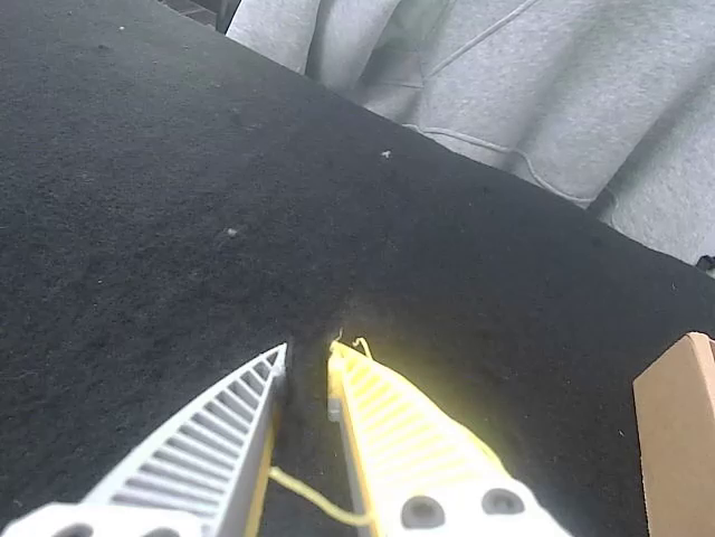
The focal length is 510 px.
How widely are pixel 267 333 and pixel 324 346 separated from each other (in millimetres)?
28

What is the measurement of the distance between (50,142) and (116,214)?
0.221ft

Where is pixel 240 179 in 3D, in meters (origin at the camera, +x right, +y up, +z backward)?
(-0.066, 0.052, -0.316)

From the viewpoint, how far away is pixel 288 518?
19.3 centimetres

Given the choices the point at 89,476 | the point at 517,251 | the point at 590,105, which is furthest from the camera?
the point at 590,105

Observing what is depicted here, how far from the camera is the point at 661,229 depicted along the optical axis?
1.653 ft

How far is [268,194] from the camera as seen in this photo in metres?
0.315

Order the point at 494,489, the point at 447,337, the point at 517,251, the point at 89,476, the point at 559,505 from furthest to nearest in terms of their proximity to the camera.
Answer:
the point at 517,251
the point at 447,337
the point at 559,505
the point at 89,476
the point at 494,489

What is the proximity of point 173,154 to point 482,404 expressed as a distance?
22.9 cm

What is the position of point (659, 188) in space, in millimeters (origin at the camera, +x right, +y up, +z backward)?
(319, 75, -519)

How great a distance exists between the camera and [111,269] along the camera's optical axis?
244mm

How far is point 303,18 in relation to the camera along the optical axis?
526 millimetres

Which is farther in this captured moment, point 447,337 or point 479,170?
point 479,170

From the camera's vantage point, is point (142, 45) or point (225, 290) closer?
point (225, 290)

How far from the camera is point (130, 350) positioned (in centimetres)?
21.9

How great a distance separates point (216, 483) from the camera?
0.083m

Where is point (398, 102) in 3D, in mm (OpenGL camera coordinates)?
(61, 186, -591)

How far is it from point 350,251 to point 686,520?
0.202 m

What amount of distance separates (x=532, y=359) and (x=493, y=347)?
2.4 cm

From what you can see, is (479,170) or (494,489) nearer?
(494,489)

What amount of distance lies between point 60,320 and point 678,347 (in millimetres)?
301

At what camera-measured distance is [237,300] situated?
0.253m

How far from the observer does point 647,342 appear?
0.324 meters
